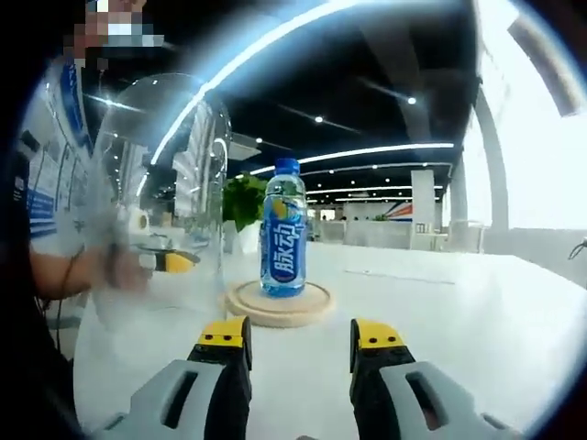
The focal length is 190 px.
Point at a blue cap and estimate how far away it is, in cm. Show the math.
Position in the image: (284, 165)
Opposite edges: (275, 166), (299, 166)
Size in the image = 299 - 275 = 24 px
True size ≈ 3.6 cm
Distance from the camera = focal length · true size / size in the image = 190 · 3.6 / 24 = 28.5 cm
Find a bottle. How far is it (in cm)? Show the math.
Position in the image: (284, 205)
Opposite edges: (261, 228), (305, 228)
Size in the image = 305 - 261 = 44 px
True size ≈ 6.3 cm
Distance from the camera = focal length · true size / size in the image = 190 · 6.3 / 44 = 27.2 cm
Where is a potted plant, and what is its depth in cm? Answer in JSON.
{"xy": [243, 192], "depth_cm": 64.5}
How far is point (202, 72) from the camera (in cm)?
172.0
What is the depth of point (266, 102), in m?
2.656
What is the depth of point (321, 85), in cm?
226.0
